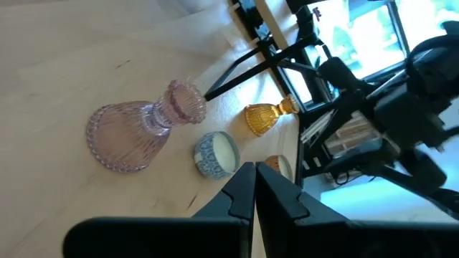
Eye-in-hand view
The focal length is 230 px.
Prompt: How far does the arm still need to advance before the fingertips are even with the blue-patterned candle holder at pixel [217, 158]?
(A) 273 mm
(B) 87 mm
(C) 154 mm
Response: C

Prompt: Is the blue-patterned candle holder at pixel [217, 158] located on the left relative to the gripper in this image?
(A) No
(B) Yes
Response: B

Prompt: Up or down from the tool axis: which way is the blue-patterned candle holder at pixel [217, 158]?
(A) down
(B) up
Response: A

